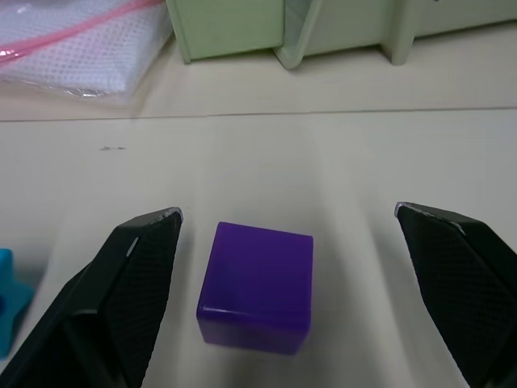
Q: how wide the purple cube located at x=257, y=287 is? (Unit: inches)
A: about 1.2 inches
